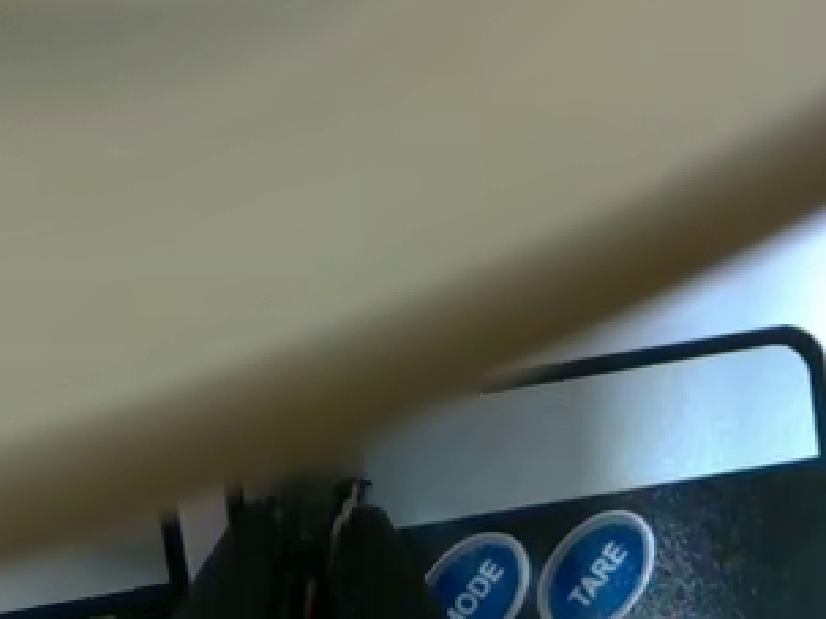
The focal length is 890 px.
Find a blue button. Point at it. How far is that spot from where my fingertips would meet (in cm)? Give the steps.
Where the fingertips would meet: pixel (306, 563), depth ~ 9.5 cm
Blue button: pixel (595, 579), depth ~ 9.8 cm
Forward = object depth - fingertip depth = 9.8 - 9.5 = 0.3 cm
Right of the fingertips ~ 3.2 cm
Down from the fingertips ~ 0.3 cm
Distance = sqrt(forward**2 + right**2 + down**2) = sqrt(0.3**2 + 3.2**2 + 0.3**2) = 3.2 cm
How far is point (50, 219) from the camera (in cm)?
9.2
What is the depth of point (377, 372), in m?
0.096
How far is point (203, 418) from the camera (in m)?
0.096
